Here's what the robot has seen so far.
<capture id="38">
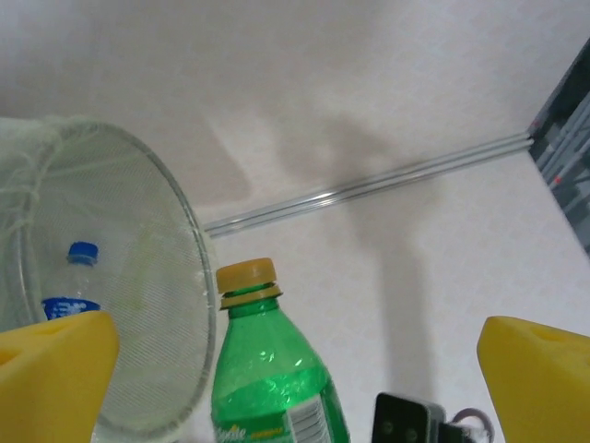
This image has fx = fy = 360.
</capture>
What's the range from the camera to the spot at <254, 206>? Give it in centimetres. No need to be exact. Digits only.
93
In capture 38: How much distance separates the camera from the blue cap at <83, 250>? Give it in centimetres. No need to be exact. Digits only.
42
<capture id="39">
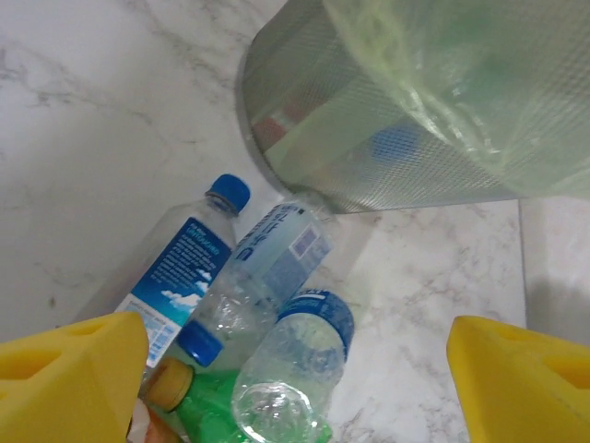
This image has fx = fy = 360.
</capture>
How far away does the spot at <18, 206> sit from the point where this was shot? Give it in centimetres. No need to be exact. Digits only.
23
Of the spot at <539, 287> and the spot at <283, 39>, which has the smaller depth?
spot at <283, 39>
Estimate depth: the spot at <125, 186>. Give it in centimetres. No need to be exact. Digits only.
27
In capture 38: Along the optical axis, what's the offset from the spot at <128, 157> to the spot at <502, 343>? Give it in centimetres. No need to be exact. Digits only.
-27
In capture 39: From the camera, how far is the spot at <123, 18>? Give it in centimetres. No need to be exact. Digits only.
28
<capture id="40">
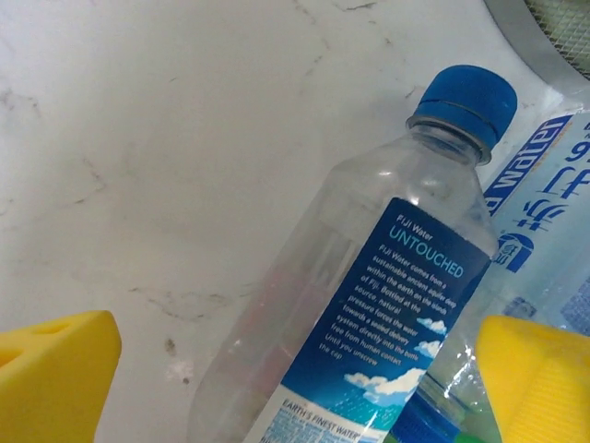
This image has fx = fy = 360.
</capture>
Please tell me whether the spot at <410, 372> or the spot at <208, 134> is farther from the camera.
spot at <208, 134>
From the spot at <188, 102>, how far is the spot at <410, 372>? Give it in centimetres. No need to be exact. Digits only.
12
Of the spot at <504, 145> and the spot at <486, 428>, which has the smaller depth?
spot at <486, 428>
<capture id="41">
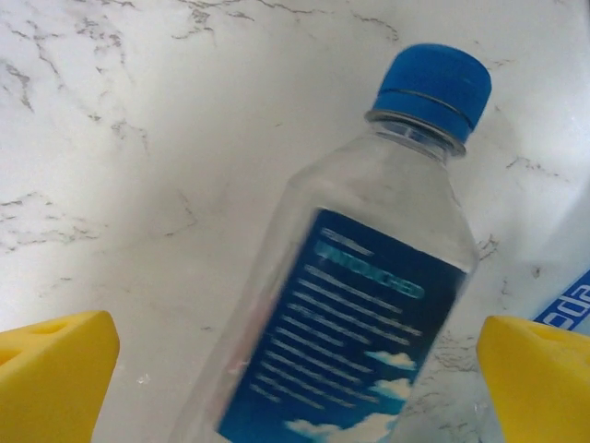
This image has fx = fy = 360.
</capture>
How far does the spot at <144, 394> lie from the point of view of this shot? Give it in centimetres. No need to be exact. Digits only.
13
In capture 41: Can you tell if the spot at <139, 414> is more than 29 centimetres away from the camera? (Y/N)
N.
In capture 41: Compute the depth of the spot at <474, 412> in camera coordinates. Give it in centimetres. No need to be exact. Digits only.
16
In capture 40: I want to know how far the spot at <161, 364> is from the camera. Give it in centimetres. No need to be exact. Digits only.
14
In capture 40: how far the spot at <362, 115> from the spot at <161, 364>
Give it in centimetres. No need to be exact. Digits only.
13
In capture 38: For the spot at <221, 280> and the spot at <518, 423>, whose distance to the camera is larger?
spot at <221, 280>
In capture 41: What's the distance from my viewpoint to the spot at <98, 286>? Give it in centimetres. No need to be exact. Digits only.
13
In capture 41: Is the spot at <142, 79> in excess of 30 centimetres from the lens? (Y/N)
N.
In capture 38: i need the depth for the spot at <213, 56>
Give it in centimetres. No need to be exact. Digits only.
51
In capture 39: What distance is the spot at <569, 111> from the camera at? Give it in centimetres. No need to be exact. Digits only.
14
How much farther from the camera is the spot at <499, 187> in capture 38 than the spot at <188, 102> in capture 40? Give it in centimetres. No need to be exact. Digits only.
71
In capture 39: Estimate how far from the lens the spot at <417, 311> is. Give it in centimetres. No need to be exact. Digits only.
47
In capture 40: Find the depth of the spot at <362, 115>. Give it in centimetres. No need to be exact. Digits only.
15
